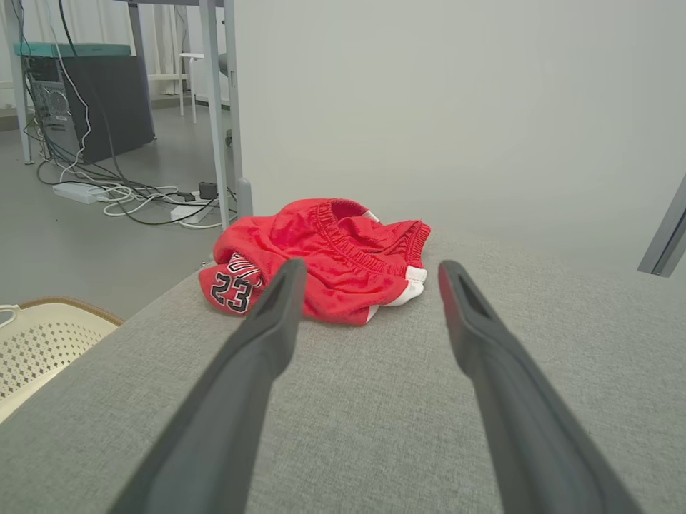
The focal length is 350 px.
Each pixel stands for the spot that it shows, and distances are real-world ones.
how far away is point x=208, y=333 from point x=634, y=324
Estimated: 38.2 cm.
Say which is nearer to the lens: point x=44, y=192 or point x=682, y=216.
Pretty sure it's point x=682, y=216.
Say the depth of point x=634, y=324.
I'd estimate 29.9 cm.
point x=174, y=156 or point x=337, y=175 nearer to camera
The nearer one is point x=337, y=175.
